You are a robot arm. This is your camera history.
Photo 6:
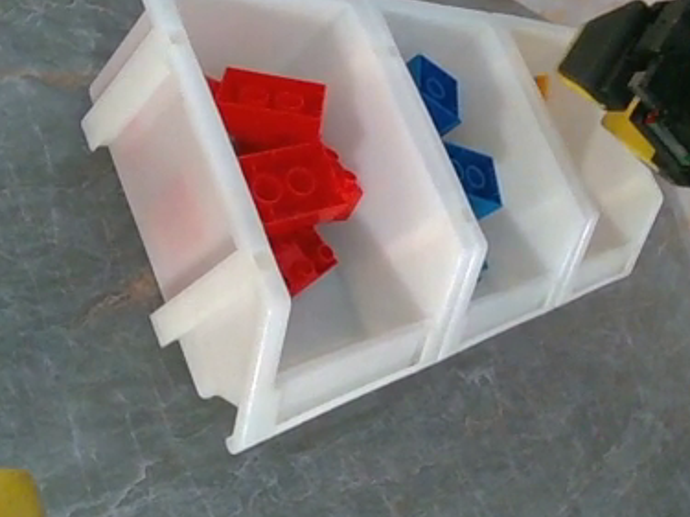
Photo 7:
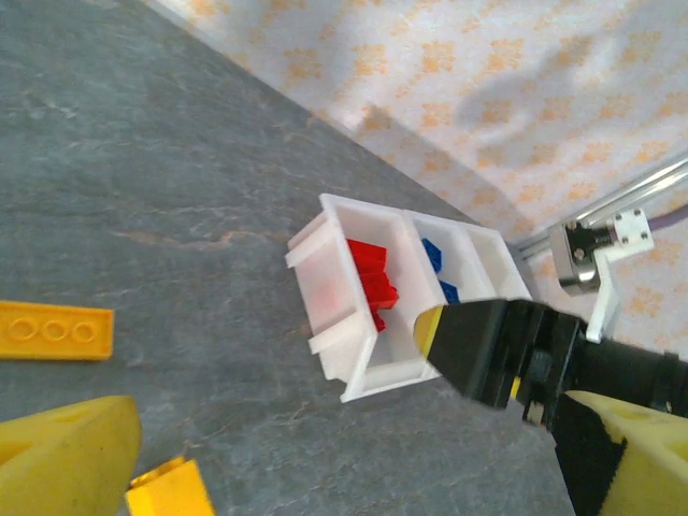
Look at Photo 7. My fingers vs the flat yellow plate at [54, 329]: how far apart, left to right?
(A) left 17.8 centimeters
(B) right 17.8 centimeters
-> A
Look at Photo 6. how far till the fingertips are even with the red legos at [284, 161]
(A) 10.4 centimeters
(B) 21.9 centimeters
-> B
